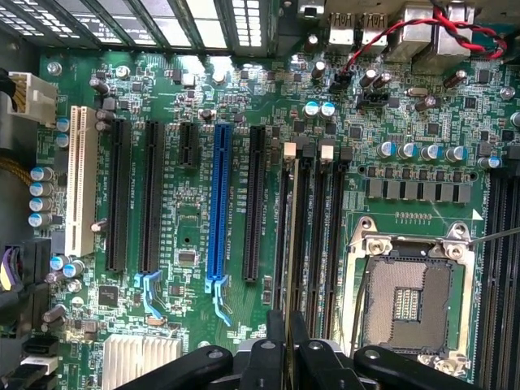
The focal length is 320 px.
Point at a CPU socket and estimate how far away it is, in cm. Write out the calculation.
Pixel: (406, 301)
Endpoints: (344, 290), (471, 300)
Size in the image = √((471 − 344)² + (300 − 290)²) = 127 px
True size ≈ 7.7 cm
Distance from the camera = focal length × true size / size in the image = 320 × 7.7 / 127 = 19.4 cm
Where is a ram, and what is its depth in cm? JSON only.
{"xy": [292, 237], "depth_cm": 19.3}
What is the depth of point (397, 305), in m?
0.192
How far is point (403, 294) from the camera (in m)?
0.192
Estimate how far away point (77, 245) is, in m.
0.182
